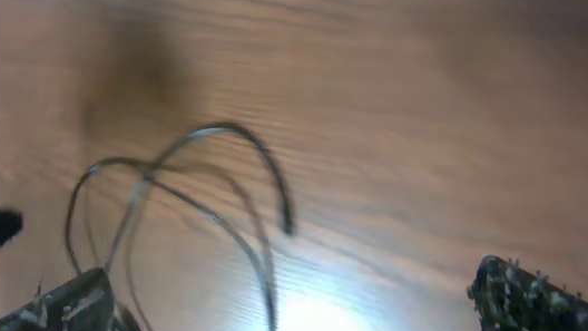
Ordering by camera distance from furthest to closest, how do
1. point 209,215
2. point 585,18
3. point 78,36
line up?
point 78,36 → point 209,215 → point 585,18

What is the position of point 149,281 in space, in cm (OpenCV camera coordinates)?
(-14.3, 11.5, 35.2)

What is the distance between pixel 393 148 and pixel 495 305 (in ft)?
0.66

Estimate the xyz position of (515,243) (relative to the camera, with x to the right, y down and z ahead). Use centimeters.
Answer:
(15.2, 5.4, 25.1)

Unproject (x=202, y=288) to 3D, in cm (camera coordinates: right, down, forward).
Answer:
(-8.5, 11.4, 33.2)

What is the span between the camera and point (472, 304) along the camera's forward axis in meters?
0.26

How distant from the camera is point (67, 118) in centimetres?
39.1

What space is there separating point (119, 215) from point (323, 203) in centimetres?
21.6

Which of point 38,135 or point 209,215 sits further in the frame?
point 38,135

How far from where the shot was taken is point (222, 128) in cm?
32.7

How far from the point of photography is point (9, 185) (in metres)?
0.42

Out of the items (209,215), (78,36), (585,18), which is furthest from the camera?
(78,36)

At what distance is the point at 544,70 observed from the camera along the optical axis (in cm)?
24.7

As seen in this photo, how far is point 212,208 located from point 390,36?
21.0 centimetres

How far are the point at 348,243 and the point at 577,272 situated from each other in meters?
0.15

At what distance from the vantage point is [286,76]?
1.008 feet

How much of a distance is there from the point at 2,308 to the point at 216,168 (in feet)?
1.14

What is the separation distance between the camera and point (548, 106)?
24.5 centimetres

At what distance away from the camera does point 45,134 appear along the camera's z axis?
0.40 m

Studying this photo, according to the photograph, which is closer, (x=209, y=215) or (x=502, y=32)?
(x=502, y=32)

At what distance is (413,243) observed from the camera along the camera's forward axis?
0.27 metres

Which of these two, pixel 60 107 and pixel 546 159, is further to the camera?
pixel 60 107

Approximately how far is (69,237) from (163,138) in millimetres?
166
